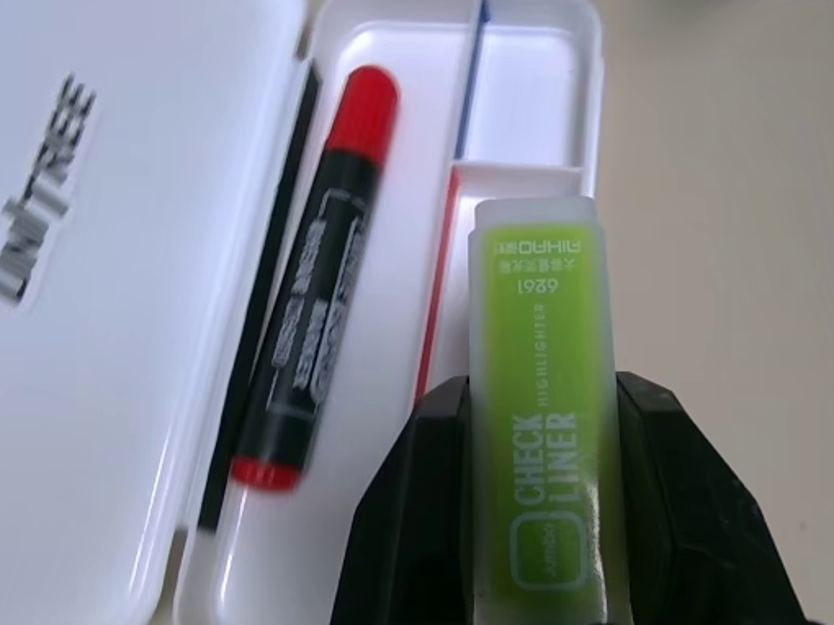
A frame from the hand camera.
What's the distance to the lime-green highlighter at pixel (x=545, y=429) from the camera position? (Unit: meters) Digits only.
0.106
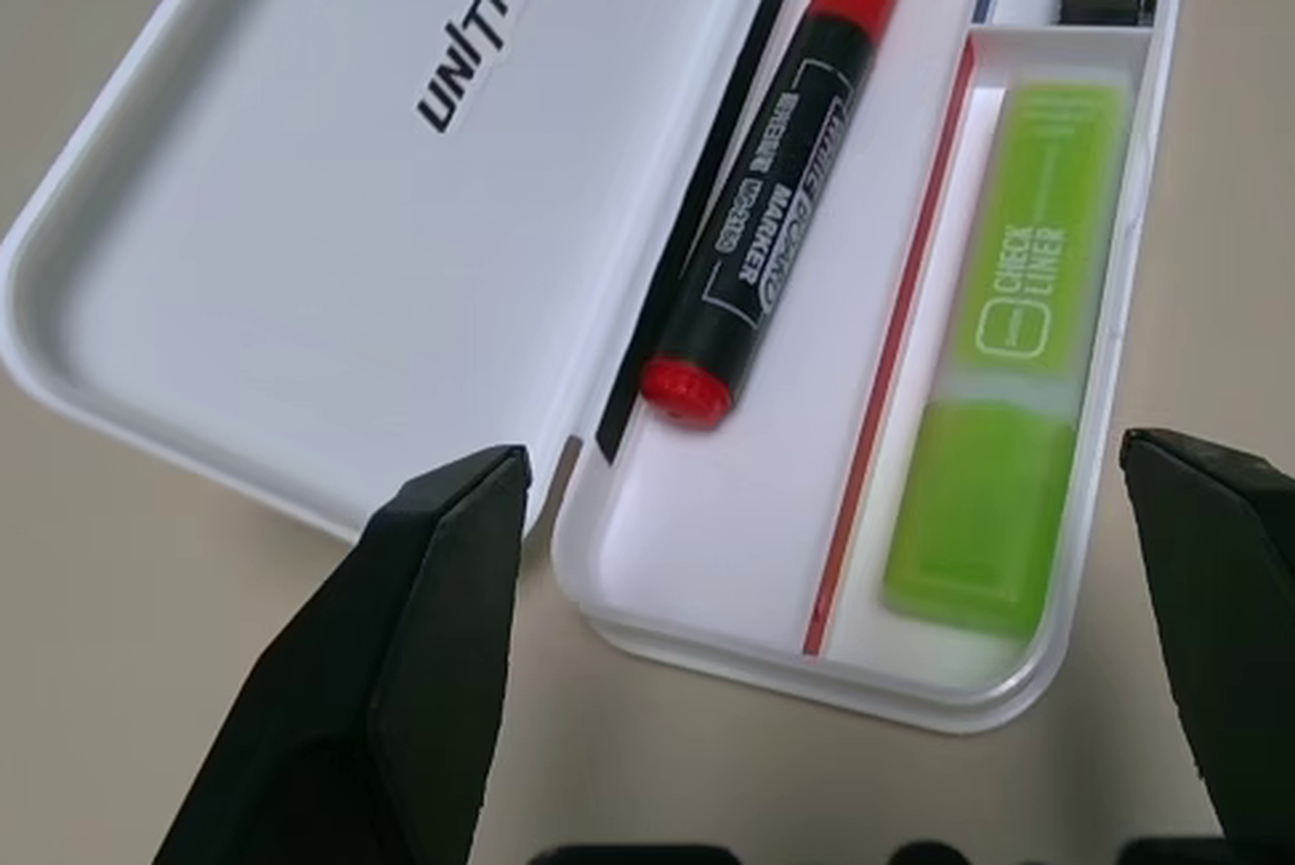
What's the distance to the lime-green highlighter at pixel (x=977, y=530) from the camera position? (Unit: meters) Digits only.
0.167
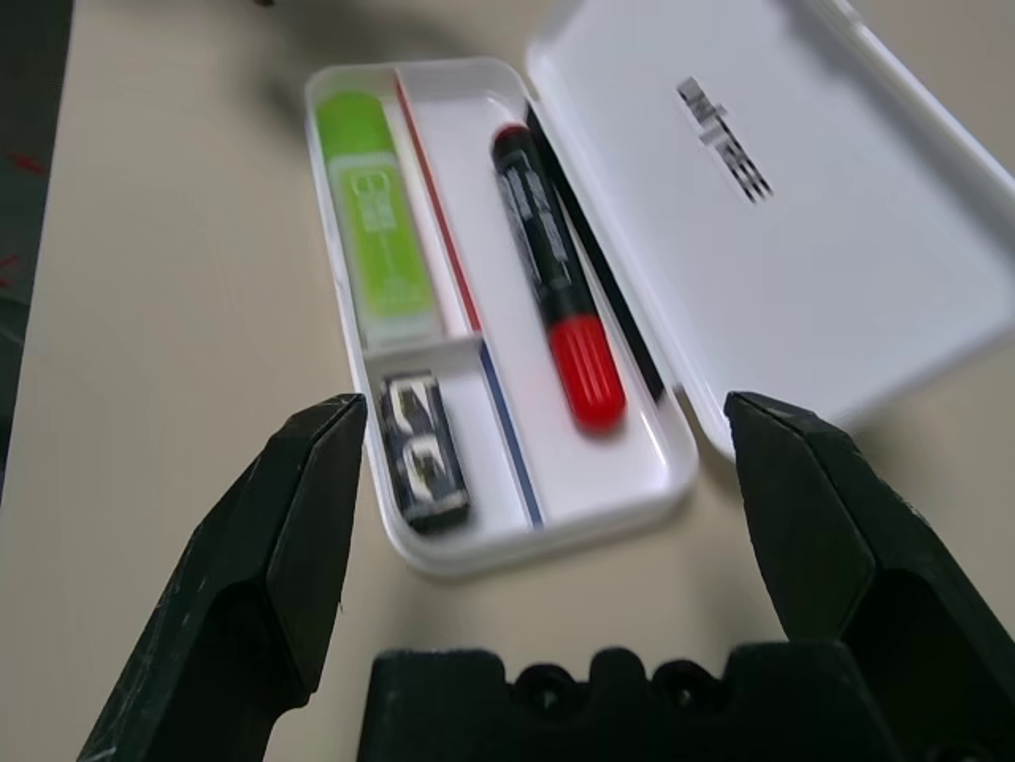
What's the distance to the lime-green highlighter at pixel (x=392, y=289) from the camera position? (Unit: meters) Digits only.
0.189
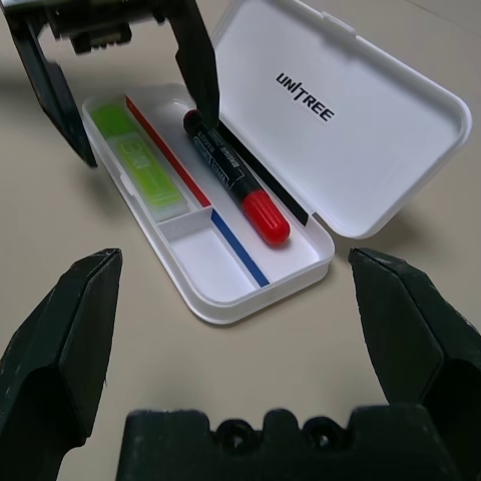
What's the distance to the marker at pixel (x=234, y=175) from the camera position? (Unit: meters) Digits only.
0.240
